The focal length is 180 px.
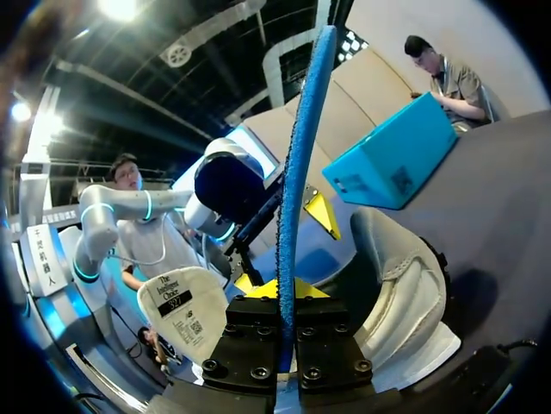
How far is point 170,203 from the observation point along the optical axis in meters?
0.587

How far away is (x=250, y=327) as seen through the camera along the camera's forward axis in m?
0.068

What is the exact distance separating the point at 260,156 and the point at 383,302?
1.890 m

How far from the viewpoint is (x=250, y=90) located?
4.178 m

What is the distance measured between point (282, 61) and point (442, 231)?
5.398 m

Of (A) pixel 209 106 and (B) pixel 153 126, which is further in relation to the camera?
(A) pixel 209 106

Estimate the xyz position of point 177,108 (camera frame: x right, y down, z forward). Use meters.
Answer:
(-2.663, -2.507, 3.265)

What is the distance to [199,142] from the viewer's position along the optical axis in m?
4.798

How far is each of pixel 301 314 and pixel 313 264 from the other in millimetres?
328

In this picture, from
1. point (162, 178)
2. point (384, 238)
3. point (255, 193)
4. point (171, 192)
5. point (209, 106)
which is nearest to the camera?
point (384, 238)

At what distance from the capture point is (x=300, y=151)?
6.4cm

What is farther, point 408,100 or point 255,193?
point 408,100

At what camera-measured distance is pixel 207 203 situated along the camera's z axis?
198mm

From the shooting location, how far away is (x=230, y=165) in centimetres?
18.6

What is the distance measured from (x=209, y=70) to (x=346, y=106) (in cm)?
320.7

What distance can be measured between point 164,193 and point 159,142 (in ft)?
15.522

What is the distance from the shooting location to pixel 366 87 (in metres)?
1.853

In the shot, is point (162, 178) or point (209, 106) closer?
point (209, 106)

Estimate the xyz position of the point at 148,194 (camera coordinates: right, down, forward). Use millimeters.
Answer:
(-497, -62, 506)

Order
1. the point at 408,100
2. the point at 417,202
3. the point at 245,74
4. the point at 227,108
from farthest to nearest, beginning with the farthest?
the point at 227,108
the point at 245,74
the point at 408,100
the point at 417,202

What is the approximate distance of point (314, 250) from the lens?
45.9 centimetres

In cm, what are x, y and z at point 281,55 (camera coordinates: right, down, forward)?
(-15.6, -410.5, 345.6)

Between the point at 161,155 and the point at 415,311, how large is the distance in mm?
5818
